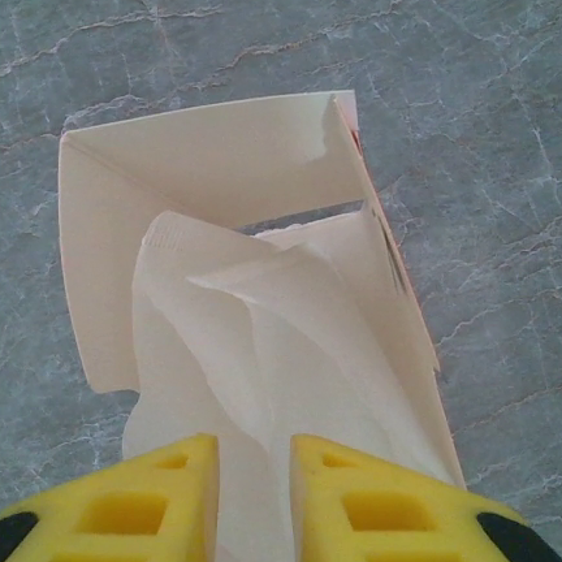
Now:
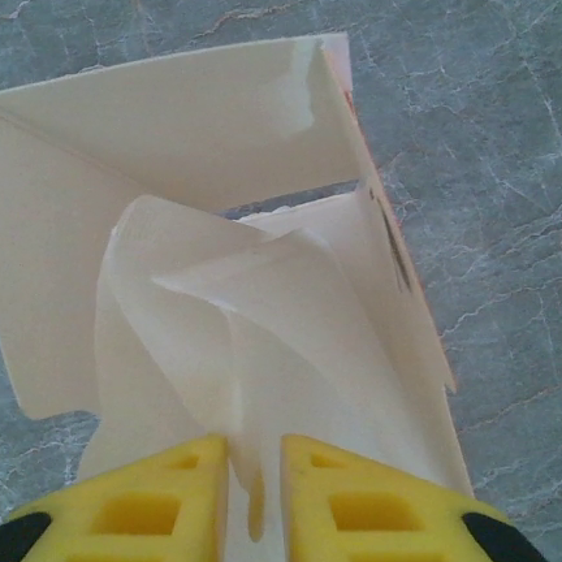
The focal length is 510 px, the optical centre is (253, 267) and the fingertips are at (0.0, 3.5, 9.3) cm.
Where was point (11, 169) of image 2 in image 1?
[85, 192]
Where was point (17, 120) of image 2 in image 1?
[90, 152]
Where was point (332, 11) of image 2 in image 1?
[340, 47]
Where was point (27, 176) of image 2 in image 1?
[96, 197]
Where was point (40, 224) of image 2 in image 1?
[106, 236]
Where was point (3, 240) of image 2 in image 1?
[79, 248]
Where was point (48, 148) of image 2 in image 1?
[112, 176]
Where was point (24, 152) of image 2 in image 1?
[95, 179]
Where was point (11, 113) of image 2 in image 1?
[86, 146]
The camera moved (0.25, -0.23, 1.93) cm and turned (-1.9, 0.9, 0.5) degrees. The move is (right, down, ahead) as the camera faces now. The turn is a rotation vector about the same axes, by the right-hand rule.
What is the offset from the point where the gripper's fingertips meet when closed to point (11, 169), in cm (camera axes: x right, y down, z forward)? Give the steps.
Match in image 1: (85, 192)
Lens distortion: small
Corrected for the turn = (85, 192) rotated by (1.9, -0.9, -0.5) degrees = (74, 176)
Shift in x = 74 - 11 = 63 px
Pixels from centre = 74 - 253 = -179 px
Depth = (focal length * move right - pixels from centre * move ahead) / shift = (510 * 0.25 - (-179) * 1.93) / 63 = (127.5 - (-345.47)) / 63 = 472.97 / 63 = 7.5 cm
Right of the camera = (x - centre x) * depth / focal length = (11 - 253) * 7.5 / 510 = -3.6 cm
Down from the camera = (y - centre y) * depth / focal length = (169 - 267) * 7.5 / 510 = -1.4 cm
Offset = (right, down, depth) - fingertips = (-3.6, -1.4, 7.5) - (0.0, 3.5, 9.3) = (-3.6, -4.9, -1.8) cm
Between the fingers? no
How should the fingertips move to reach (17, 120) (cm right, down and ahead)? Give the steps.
Match in image 1: (90, 152)
Lens distortion: small
Corrected for the turn = (90, 152) rotated by (1.9, -0.9, -0.5) degrees = (79, 135)
Shift in x = 79 - 17 = 62 px
Pixels from centre = 79 - 253 = -174 px
Depth = (focal length * move right - pixels from centre * move ahead) / shift = (510 * 0.25 - (-174) * 1.93) / 62 = (127.5 - (-335.82)) / 62 = 463.32 / 62 = 7.5 cm
Right of the camera = (x - centre x) * depth / focal length = (17 - 253) * 7.5 / 510 = -3.5 cm
Down from the camera = (y - centre y) * depth / focal length = (120 - 267) * 7.5 / 510 = -2.2 cm
Offset = (right, down, depth) - fingertips = (-3.5, -2.2, 7.5) - (0.0, 3.5, 9.3) = (-3.5, -5.7, -1.8) cm
Between the fingers? no
